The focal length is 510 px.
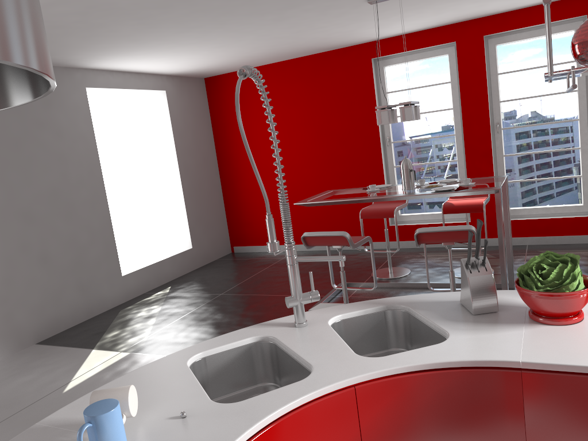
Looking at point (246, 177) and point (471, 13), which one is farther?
point (246, 177)

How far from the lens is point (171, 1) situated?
3.52 metres

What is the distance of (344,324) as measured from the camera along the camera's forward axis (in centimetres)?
192

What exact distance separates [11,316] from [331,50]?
465 centimetres

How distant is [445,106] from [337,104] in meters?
1.34

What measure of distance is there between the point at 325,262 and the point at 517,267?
223 cm

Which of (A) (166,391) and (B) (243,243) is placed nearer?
(A) (166,391)

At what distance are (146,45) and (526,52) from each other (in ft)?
13.3

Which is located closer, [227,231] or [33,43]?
[33,43]

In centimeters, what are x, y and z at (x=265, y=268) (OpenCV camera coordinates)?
(-37, 61, 648)

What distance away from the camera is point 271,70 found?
687cm

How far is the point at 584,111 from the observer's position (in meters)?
5.48

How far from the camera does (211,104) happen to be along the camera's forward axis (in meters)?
7.39

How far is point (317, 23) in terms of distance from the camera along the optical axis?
481 centimetres

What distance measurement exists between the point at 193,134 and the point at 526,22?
14.1ft

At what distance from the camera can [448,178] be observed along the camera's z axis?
6.26m

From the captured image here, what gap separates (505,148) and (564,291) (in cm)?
479

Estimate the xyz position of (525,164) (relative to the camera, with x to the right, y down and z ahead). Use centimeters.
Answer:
(266, -64, 585)

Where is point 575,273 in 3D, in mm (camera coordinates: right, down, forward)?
(860, 161, 1557)

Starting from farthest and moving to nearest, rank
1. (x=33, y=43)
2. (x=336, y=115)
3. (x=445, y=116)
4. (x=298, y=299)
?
(x=336, y=115)
(x=445, y=116)
(x=298, y=299)
(x=33, y=43)

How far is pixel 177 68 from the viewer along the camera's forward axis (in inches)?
244

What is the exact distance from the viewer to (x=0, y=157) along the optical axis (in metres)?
4.57

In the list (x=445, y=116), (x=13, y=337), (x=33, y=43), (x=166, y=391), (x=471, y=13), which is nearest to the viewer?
(x=33, y=43)
